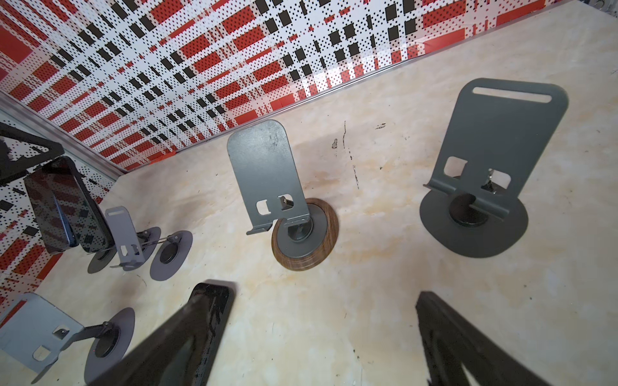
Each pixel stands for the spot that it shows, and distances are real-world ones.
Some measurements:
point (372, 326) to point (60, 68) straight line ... 799 mm.
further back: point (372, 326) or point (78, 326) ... Point (78, 326).
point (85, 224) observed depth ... 350 mm.
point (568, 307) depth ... 154 mm.
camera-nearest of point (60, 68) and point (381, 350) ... Point (381, 350).
